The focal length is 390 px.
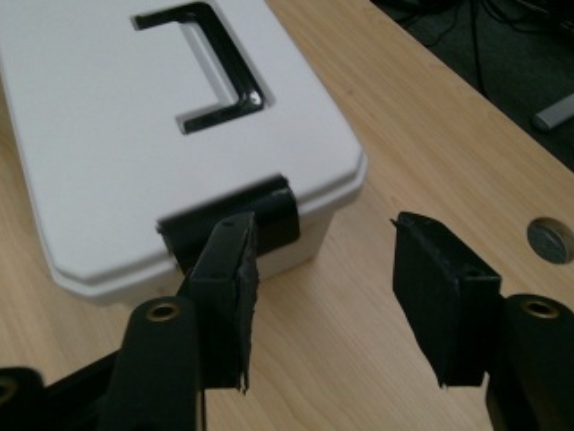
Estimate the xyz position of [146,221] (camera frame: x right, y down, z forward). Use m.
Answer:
(-0.072, 0.003, 0.200)

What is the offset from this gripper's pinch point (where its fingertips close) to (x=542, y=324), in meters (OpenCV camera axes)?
(0.031, 0.011, -0.050)

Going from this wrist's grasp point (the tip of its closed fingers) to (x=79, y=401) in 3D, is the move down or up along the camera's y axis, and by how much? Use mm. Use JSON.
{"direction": "down", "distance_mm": 24}

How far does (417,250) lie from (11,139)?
434 mm

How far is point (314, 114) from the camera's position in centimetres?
23.4

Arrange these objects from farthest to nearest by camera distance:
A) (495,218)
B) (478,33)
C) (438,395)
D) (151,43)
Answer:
(478,33) > (495,218) > (438,395) > (151,43)

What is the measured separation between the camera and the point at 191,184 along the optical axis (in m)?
0.21

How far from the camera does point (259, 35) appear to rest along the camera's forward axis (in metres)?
0.26

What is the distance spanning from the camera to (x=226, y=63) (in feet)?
0.81

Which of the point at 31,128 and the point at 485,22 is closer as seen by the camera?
the point at 31,128

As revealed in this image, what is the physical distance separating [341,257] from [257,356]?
4.29 inches

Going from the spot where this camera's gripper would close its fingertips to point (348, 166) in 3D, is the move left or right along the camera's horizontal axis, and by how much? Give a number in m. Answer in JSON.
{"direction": "right", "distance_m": 0.025}

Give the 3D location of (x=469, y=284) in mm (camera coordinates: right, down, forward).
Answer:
(32, 12, 68)

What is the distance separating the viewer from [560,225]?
0.37 meters

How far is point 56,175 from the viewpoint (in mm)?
209

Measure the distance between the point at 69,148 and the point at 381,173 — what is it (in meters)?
0.27

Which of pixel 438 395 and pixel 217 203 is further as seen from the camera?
pixel 438 395

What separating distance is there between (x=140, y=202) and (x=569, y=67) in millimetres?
1821

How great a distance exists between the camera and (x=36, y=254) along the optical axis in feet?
1.10

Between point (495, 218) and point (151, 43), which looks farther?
point (495, 218)

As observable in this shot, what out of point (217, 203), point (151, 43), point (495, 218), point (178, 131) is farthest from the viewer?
point (495, 218)

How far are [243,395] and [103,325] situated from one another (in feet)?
0.41

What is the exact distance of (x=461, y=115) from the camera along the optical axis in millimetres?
424

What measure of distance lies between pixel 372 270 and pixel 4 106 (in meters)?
0.40

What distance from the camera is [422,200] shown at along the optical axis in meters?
0.37

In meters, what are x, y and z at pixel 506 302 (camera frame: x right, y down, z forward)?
(0.039, 0.015, 0.068)

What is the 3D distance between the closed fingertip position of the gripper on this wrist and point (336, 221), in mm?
249
